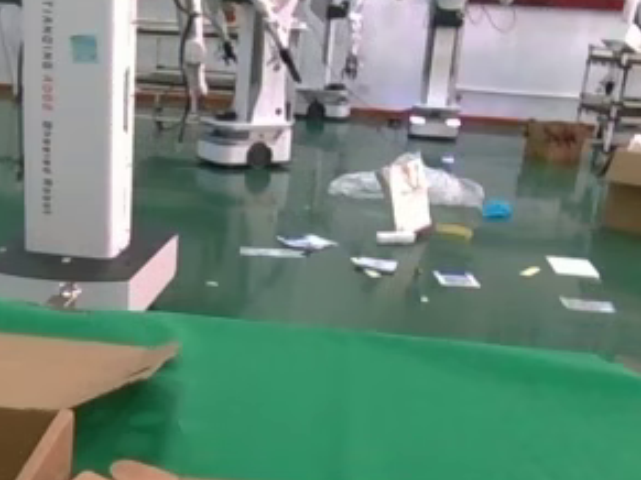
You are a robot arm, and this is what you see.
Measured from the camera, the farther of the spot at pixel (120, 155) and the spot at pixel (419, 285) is the spot at pixel (419, 285).
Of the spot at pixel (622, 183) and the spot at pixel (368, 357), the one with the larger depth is the spot at pixel (622, 183).
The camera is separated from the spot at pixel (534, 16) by 22.0 feet.
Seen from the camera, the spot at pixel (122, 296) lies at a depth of 8.1 feet.
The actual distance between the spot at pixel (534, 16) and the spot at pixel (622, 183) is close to 7.4 feet.
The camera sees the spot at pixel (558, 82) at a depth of 22.3 feet.
